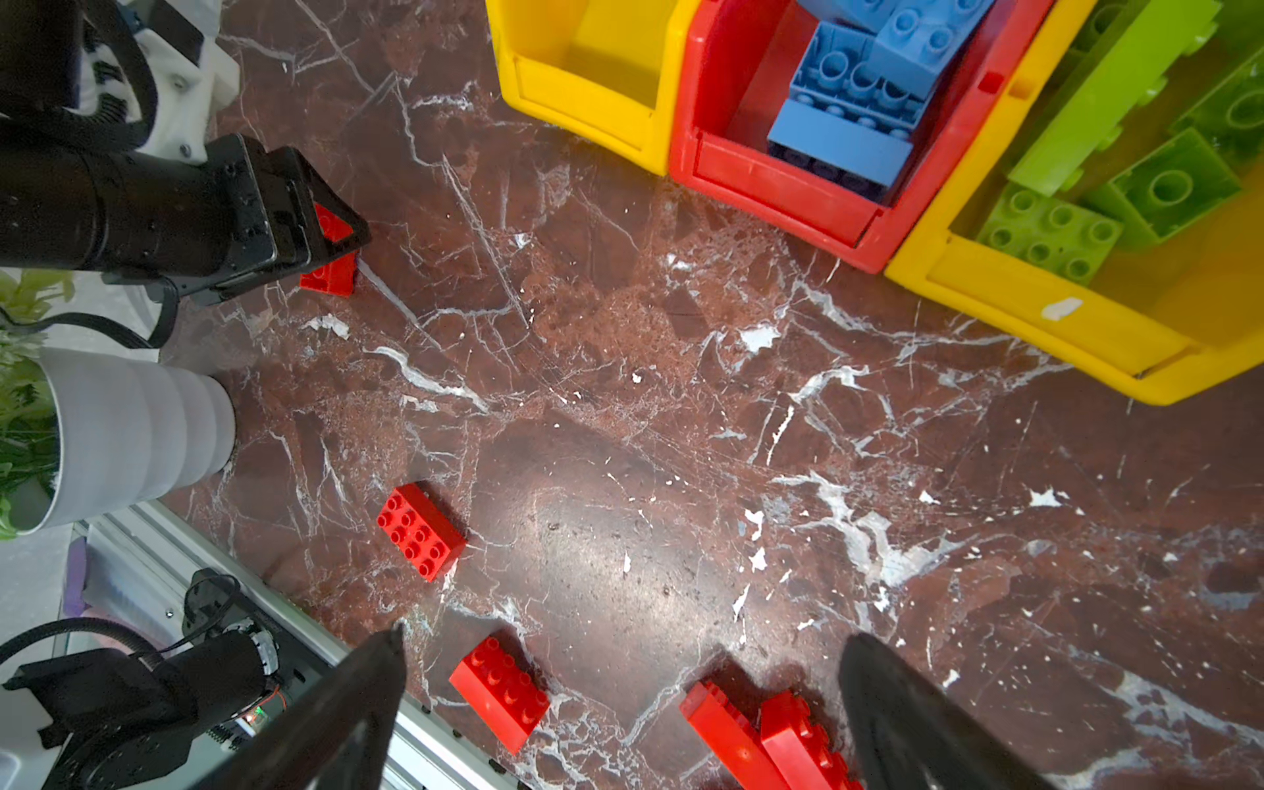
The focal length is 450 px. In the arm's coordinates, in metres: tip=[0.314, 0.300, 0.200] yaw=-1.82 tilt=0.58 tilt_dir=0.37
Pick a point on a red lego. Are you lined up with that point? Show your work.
Red lego: at (498, 689)
Spot straight below the gripper: (720, 483)
Error right in the picture ≈ -0.143 m
Error up in the picture ≈ -0.132 m
Picture right, in the arm's axes = (cos(yaw), sin(yaw)) = (cos(-1.82), sin(-1.82)) = (-0.247, -0.969)
Picture up, in the arm's axes = (-sin(yaw), cos(yaw)) = (0.969, -0.247)
Move = error right * picture right + error up * picture up = -0.143 * (-0.247, -0.969) + (-0.132) * (0.969, -0.247) = (-0.093, 0.171) m
New position = tip + move = (0.314, 0.300) + (-0.093, 0.171) = (0.221, 0.471) m
Distance to move = sqrt((-0.093)^2 + 0.171^2) = 0.195 m
Lined up (within 0.02 m)? 0.195 >= 0.02, so no
